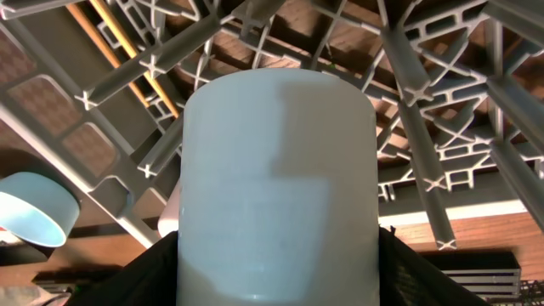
* **the spot at (297, 136) depth value:** 2.9 inches
* **nearer item, the spot at (418, 234) vs the spot at (224, 291):** The spot at (224, 291)
* **deeper object, the spot at (307, 253) vs the spot at (478, 88):** The spot at (478, 88)
* **the spot at (216, 57) distance to camera:** 8.6 inches
* **distance from the spot at (478, 88) to the spot at (418, 234):** 7.1 inches
* **the spot at (132, 105) camera depth:** 9.1 inches
* **the spot at (297, 136)–the spot at (216, 57) distance:** 6.6 inches
